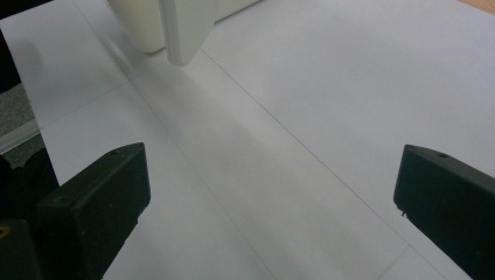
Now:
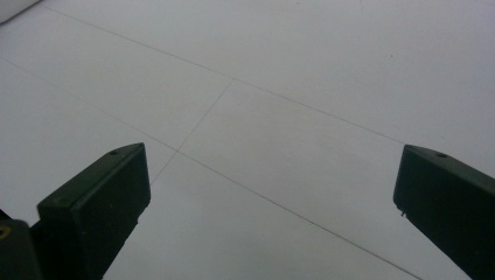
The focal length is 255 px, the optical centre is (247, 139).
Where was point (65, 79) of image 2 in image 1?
[200, 154]
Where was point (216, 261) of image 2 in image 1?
out of view
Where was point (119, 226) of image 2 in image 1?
on the gripper
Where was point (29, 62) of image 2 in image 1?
[167, 114]
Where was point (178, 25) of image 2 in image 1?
[339, 119]
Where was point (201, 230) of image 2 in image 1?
out of view
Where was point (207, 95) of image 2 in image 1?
[367, 254]
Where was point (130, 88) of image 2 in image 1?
[270, 198]
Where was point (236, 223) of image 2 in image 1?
out of view
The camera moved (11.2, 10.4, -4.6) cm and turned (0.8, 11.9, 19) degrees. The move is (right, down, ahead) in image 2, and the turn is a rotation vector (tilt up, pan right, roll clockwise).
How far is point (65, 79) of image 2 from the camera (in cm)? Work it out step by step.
Same point in image 1: (200, 154)
Lens distortion: small
Corrected for the turn = (200, 154) rotated by (-0.8, -11.9, -19) degrees = (152, 183)
Parallax in y = 183 - 79 = 104 px
Pixels from centre = 183 - 139 = 44 px
Depth = (focal length * move down - pixels from centre * move ahead) / parallax = (255 * 10.4 - 44 * (-4.6)) / 104 = (2652 - (-202.4)) / 104 = 2854.4 / 104 = 27.4 cm
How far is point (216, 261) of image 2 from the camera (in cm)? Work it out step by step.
Same point in image 1: out of view, so can't triangulate
Depth by eye ≈ 17.2 cm
